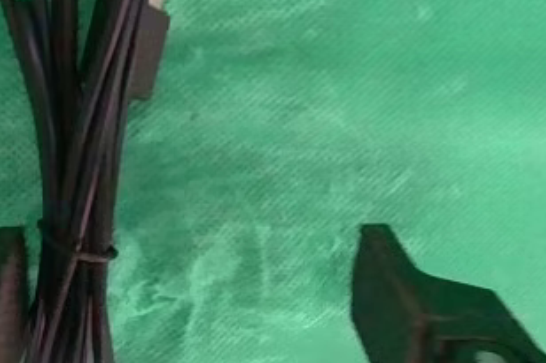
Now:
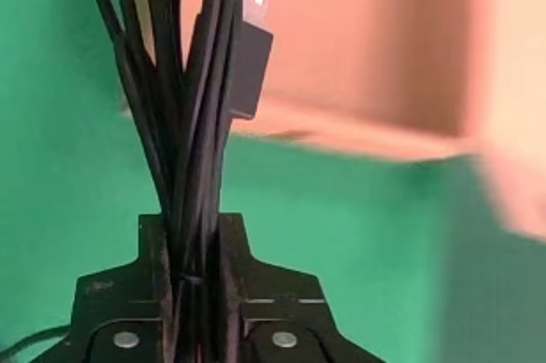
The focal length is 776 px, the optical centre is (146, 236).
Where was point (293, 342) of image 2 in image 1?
on the gripper
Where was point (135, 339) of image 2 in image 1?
on the gripper
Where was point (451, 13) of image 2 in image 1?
out of view
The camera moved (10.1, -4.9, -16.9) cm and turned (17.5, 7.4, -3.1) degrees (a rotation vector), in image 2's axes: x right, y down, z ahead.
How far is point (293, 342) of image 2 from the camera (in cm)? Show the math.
In image 1: it moves with the camera, so can't triangulate
Depth ≈ 11.3 cm
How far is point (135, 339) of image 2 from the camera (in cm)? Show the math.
In image 1: it moves with the camera, so can't triangulate
Depth ≈ 11.4 cm
